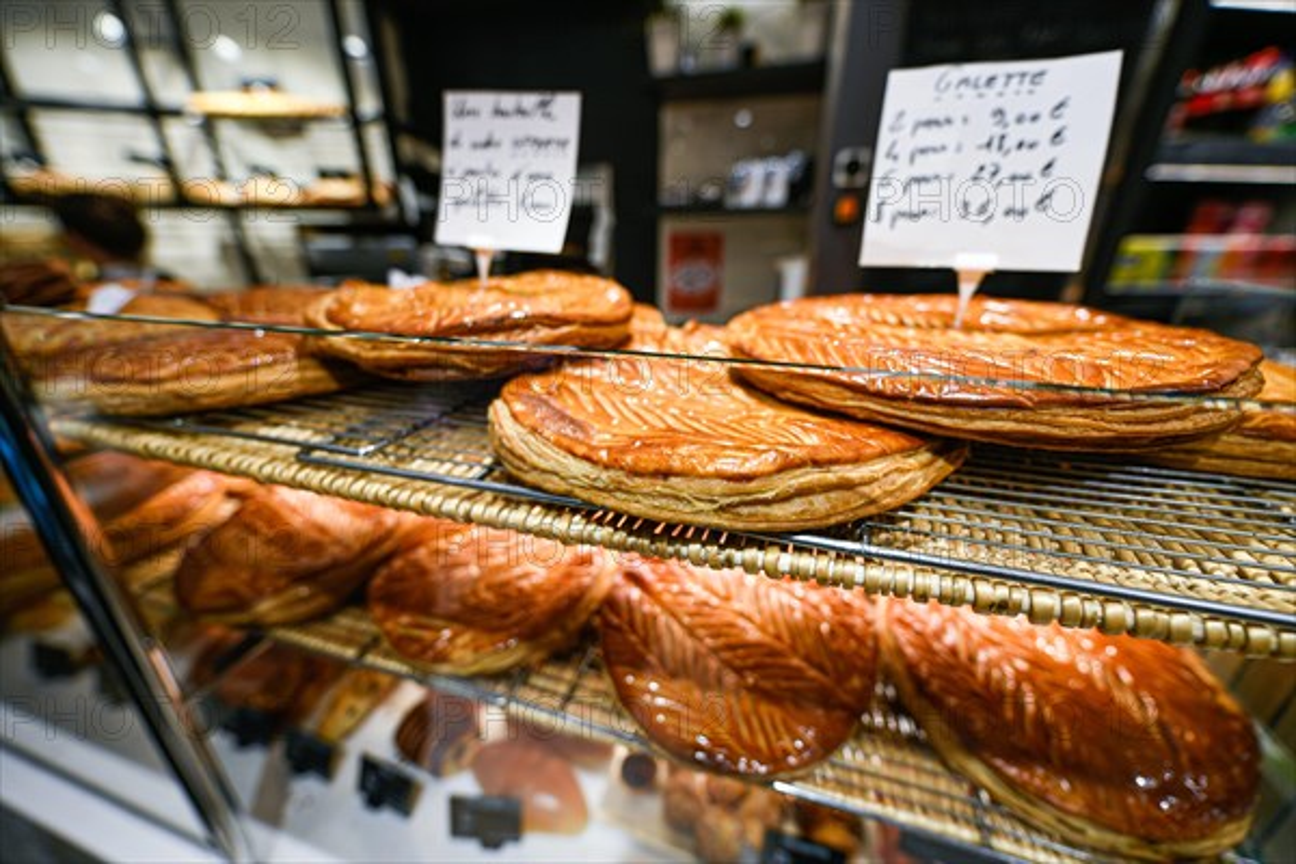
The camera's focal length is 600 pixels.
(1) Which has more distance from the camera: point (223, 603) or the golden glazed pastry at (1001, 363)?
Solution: Point (223, 603).
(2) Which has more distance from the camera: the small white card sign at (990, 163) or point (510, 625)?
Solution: Point (510, 625).
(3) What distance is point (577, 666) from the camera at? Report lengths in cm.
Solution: 41.7cm.
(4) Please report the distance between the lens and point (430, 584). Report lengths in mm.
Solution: 421mm.
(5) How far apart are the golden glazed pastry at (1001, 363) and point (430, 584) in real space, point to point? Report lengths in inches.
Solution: 14.8in.
